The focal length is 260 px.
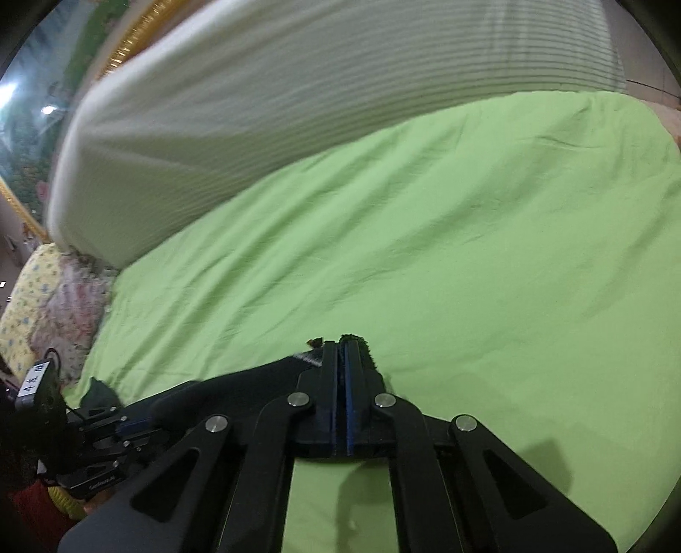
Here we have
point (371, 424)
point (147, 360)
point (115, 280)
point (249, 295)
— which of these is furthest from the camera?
point (115, 280)

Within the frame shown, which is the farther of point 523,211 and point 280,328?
point 280,328

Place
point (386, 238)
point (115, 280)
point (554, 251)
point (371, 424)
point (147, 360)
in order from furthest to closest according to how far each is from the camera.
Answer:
point (115, 280)
point (147, 360)
point (386, 238)
point (554, 251)
point (371, 424)

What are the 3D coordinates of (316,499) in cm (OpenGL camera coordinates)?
(-1.6, -15.5, -13.3)

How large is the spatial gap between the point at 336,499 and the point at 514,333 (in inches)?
6.21

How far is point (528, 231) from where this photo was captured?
15.1 cm

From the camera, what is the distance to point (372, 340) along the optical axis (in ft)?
0.575

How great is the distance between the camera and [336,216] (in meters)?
0.242

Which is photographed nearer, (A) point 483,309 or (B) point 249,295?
(A) point 483,309

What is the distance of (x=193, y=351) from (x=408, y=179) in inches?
11.84

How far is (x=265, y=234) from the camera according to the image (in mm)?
283

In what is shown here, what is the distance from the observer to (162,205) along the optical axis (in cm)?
36.9

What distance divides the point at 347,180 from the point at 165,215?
348mm

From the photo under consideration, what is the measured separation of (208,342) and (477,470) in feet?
0.941

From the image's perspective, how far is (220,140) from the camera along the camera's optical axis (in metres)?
0.285

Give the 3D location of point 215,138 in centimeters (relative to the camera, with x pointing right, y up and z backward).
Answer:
(-16.3, 18.2, -28.2)

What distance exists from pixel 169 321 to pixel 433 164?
0.392m

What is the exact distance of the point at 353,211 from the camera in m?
0.234

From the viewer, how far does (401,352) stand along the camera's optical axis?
0.161m

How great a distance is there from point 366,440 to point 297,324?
0.155 meters

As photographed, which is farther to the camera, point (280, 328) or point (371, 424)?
point (280, 328)

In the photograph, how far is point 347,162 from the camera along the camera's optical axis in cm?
26.2

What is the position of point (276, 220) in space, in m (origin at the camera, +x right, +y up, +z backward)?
(-0.071, 0.063, -0.283)
